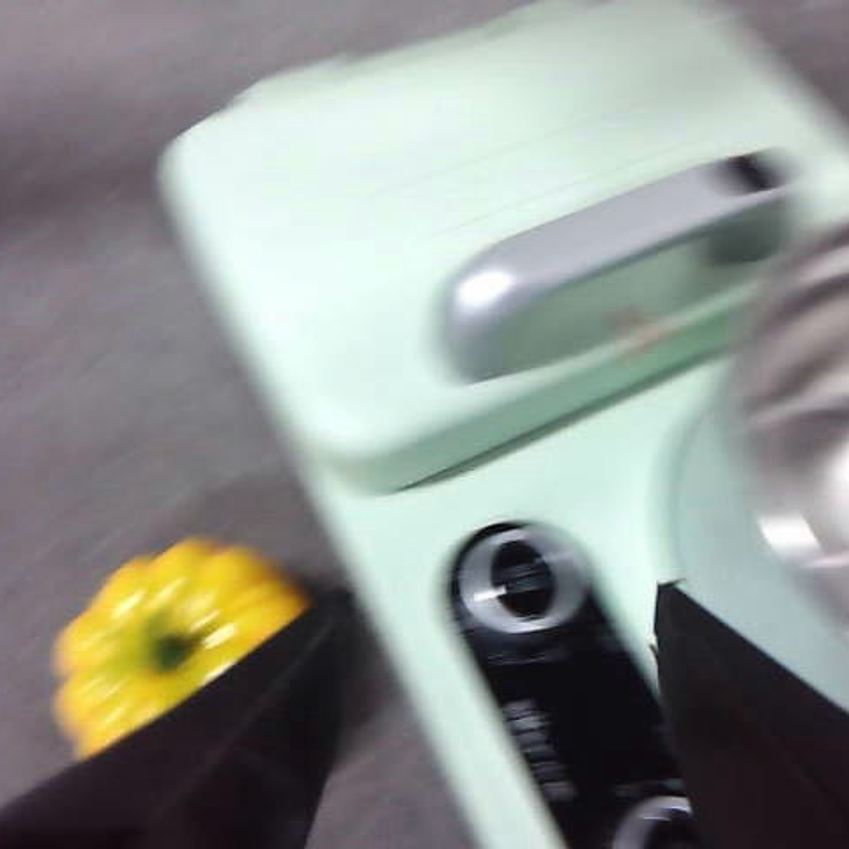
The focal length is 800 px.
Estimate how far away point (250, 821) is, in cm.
8.5
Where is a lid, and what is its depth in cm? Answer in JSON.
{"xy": [359, 186], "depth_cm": 29.8}
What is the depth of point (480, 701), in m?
0.25
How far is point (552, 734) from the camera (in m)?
0.24
